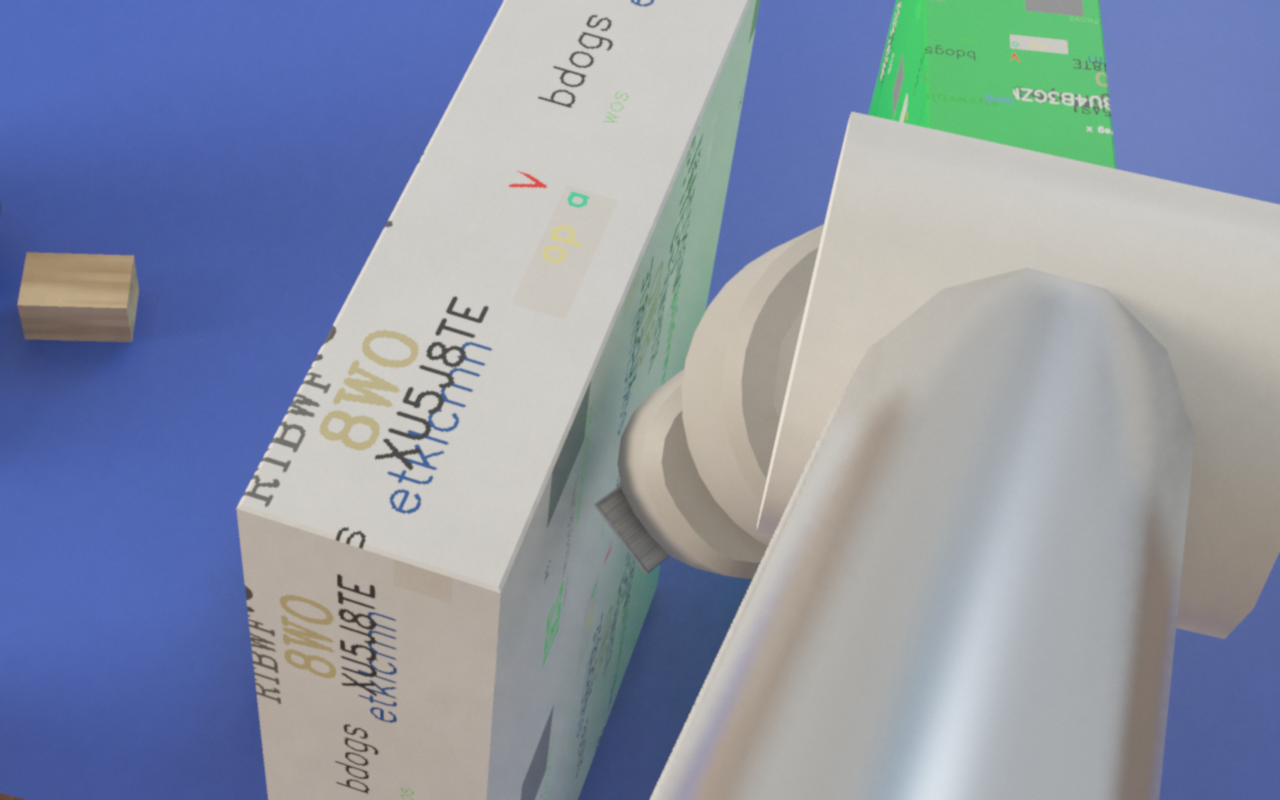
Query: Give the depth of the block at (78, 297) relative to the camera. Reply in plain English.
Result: Estimated at 0.836m.
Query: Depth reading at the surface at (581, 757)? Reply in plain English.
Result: Roughly 0.717m.
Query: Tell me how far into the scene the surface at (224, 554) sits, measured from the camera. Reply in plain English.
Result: That's 0.798m.
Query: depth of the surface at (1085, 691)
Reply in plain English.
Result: Roughly 0.216m.
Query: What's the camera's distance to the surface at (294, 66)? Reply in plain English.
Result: I'd say 0.948m.
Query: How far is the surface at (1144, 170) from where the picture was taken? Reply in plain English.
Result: It's 0.955m away.
